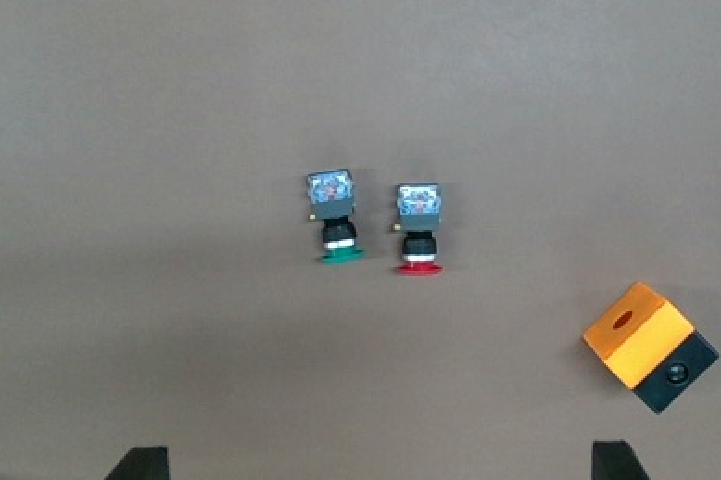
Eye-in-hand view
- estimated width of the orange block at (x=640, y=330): 7.1cm
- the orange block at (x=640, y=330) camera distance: 57.0cm
